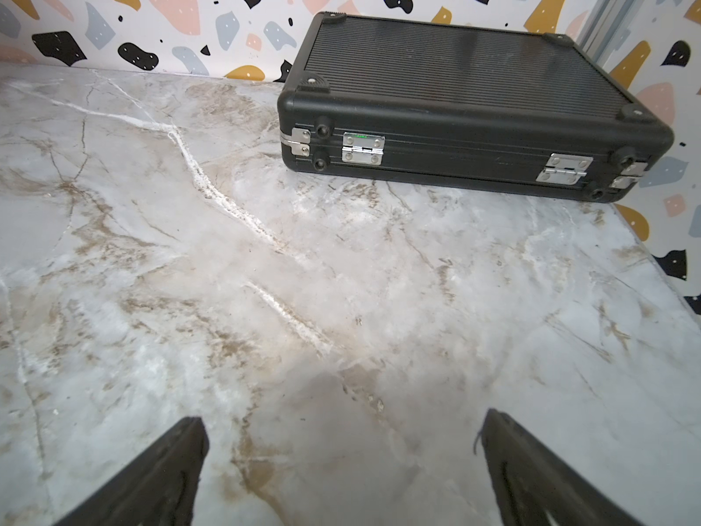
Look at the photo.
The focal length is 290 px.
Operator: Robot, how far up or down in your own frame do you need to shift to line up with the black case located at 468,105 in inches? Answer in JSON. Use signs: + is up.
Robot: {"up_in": 3.4}
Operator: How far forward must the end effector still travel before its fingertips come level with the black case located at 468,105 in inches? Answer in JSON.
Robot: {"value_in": 7.3}
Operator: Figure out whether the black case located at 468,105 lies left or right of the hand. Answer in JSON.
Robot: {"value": "right"}
